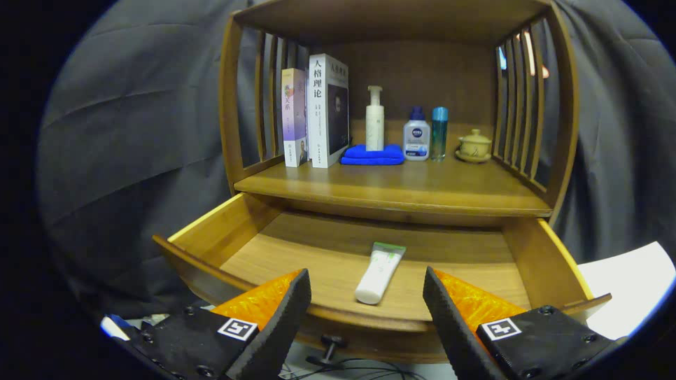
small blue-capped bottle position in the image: (416,135)
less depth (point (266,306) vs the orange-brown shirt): not in the image
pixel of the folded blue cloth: (373,155)
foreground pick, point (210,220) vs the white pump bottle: point (210,220)
